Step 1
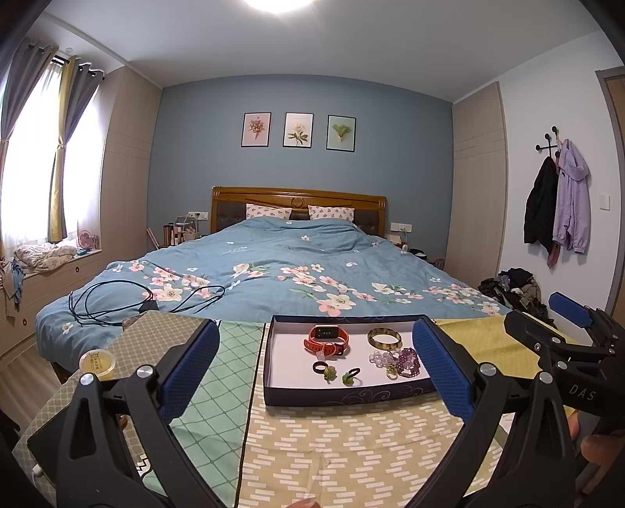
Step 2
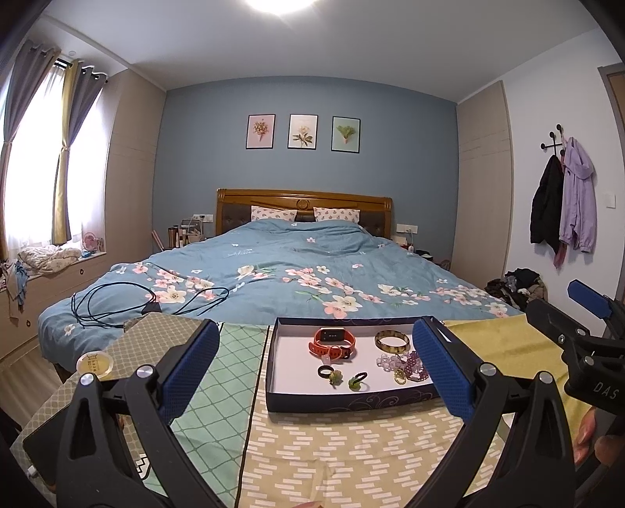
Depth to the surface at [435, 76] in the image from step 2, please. 1.76 m
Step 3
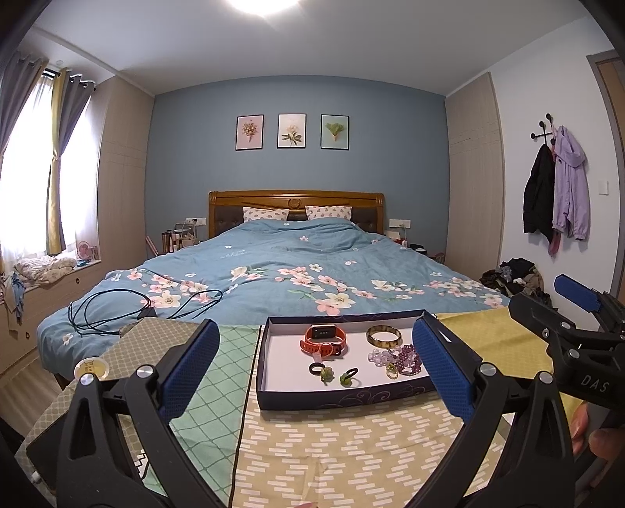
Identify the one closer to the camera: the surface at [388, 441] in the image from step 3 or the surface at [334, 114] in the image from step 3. The surface at [388, 441] in the image from step 3
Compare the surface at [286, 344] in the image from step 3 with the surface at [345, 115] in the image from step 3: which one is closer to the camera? The surface at [286, 344] in the image from step 3
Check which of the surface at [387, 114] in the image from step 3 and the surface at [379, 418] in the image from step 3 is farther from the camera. The surface at [387, 114] in the image from step 3
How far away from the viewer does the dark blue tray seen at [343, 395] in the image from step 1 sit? 0.24 m
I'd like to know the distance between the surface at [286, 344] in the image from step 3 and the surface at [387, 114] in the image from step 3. 2.71 m
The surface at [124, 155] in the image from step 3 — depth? 1.83 m
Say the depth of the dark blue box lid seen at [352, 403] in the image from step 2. 0.23 m
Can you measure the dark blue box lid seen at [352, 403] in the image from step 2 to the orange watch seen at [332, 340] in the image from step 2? 0.16 m
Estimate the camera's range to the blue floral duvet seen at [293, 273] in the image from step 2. 0.88 m
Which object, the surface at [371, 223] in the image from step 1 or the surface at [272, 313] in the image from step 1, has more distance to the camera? The surface at [371, 223] in the image from step 1
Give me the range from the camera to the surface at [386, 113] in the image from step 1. 2.30 m
